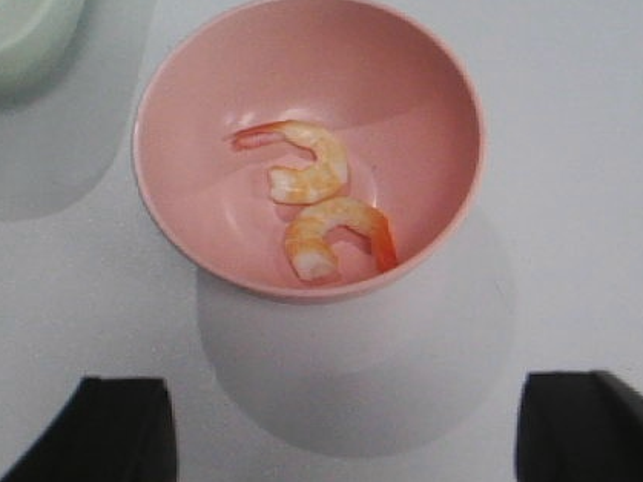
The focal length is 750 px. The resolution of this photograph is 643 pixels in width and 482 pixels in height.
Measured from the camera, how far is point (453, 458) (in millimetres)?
297

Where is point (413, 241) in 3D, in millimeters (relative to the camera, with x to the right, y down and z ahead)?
(37, 0, 299)

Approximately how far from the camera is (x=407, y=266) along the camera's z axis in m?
0.262

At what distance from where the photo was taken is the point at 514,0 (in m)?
0.385

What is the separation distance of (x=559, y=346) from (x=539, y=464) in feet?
0.731

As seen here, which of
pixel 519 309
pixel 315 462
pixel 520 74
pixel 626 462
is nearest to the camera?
pixel 626 462

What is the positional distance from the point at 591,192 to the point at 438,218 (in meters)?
0.093

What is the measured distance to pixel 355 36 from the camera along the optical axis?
1.055ft

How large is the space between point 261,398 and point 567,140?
183mm

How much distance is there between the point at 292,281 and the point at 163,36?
15.4 centimetres

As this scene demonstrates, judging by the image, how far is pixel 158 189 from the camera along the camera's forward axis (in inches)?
11.42

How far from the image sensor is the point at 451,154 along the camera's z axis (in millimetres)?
301

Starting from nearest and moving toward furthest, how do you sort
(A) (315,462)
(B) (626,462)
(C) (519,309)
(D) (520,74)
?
(B) (626,462), (A) (315,462), (C) (519,309), (D) (520,74)

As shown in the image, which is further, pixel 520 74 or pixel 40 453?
pixel 520 74

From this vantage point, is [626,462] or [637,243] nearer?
[626,462]

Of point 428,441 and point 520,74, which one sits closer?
point 428,441

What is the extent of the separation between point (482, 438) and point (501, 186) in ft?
0.370

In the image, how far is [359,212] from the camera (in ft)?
1.058

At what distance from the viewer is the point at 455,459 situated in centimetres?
29.7

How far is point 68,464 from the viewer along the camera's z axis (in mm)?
98

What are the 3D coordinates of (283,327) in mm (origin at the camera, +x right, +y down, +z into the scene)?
(-16, 37, 321)

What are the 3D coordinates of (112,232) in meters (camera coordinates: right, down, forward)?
(-0.093, -0.004, 0.340)

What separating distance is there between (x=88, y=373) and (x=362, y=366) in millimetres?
113
